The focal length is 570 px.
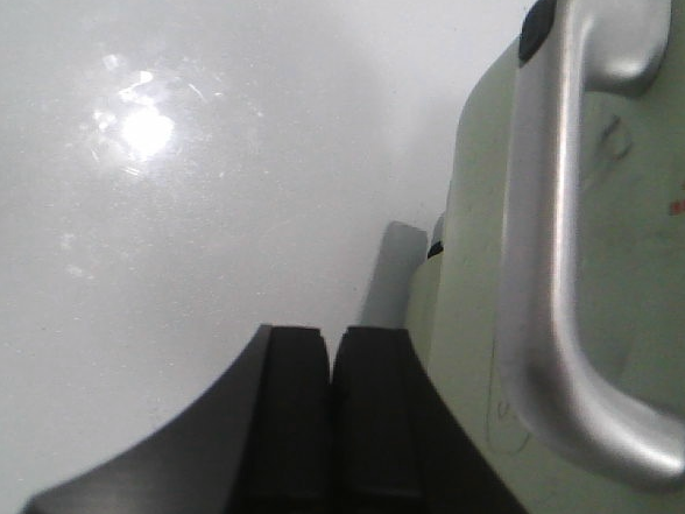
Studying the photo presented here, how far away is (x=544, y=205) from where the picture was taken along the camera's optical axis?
124mm

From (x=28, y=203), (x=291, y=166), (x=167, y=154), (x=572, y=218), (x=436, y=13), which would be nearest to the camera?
(x=572, y=218)

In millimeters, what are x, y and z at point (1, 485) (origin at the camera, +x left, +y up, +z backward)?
(144, -97, -245)

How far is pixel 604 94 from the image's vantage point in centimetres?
16.4

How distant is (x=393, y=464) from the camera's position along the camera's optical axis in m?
0.077

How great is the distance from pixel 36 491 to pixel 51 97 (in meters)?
0.186

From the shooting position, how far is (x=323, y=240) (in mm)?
340

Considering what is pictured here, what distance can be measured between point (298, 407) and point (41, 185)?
0.791 feet

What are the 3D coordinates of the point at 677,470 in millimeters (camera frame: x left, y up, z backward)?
(-65, -41, -114)

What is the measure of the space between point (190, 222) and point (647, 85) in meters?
0.227

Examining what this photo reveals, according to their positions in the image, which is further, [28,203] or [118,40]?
[118,40]

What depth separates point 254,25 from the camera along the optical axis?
1.161 feet

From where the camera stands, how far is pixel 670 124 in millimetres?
139

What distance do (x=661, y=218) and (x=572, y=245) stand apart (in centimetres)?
3.0

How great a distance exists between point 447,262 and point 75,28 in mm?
232

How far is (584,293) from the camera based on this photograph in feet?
0.497

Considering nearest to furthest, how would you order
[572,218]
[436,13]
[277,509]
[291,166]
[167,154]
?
[277,509], [572,218], [167,154], [291,166], [436,13]

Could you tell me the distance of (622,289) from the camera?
140 mm

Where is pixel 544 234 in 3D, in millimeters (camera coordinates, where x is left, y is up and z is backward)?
(-43, 5, -122)

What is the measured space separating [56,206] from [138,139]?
55 millimetres

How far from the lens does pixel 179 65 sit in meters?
0.325

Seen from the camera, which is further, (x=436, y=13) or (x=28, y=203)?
(x=436, y=13)

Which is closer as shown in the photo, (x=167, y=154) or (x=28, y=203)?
(x=28, y=203)
